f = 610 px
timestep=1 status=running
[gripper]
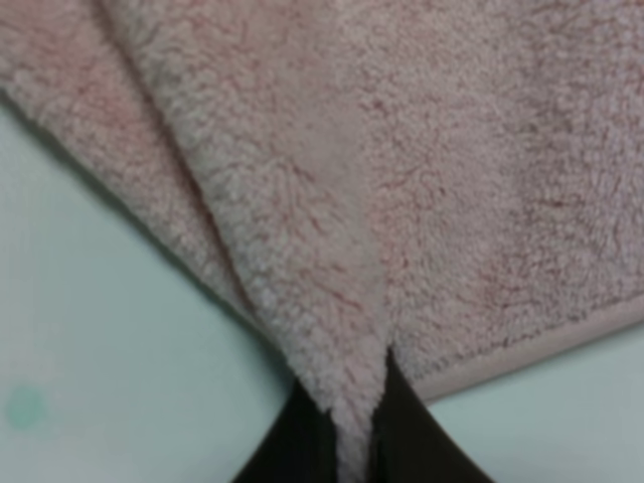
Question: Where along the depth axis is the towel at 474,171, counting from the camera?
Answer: 116 mm

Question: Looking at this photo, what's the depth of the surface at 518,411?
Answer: 130 mm

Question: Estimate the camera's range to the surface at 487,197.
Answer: 116 mm

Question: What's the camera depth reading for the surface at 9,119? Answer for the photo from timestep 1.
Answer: 108 mm

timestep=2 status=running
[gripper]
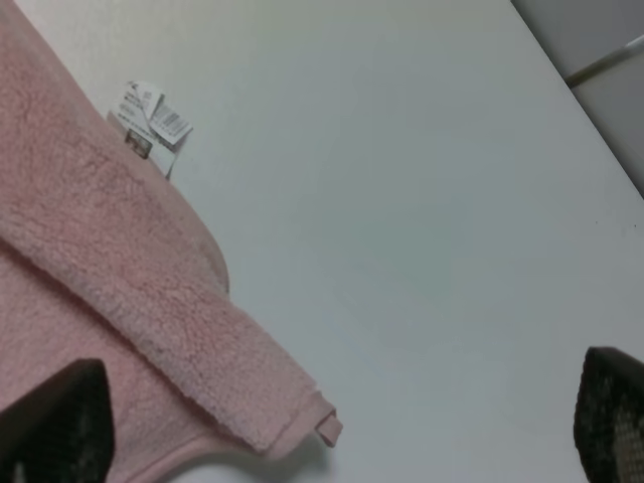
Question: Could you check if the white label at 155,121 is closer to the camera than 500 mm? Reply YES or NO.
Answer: YES

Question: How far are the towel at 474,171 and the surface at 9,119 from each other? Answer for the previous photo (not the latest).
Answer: 84 mm

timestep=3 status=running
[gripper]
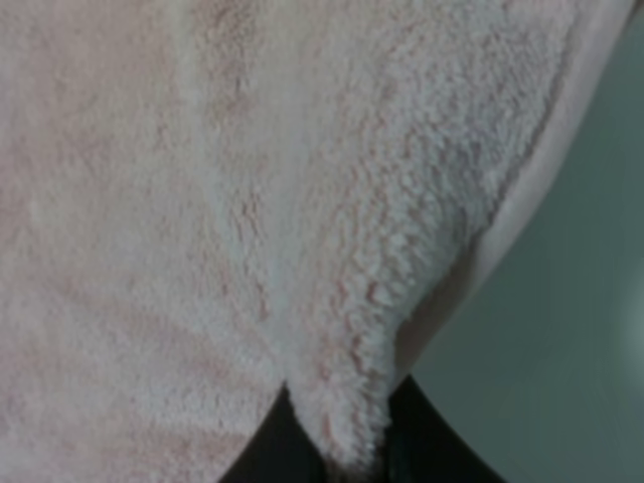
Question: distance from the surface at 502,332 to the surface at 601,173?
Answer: 50 mm

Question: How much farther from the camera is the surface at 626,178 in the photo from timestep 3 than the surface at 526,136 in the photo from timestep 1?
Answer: 46 mm

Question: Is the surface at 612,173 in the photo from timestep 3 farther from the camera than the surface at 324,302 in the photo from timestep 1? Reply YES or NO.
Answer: YES

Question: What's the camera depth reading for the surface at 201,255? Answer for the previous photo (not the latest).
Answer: 212 mm

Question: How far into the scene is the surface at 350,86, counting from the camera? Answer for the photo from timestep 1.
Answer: 112 mm

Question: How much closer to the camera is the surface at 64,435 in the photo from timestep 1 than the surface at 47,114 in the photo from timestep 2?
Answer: 69 mm

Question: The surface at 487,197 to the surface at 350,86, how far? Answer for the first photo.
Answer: 33 mm

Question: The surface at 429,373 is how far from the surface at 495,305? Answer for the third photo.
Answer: 27 mm

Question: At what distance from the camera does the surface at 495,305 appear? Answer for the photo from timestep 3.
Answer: 171 mm

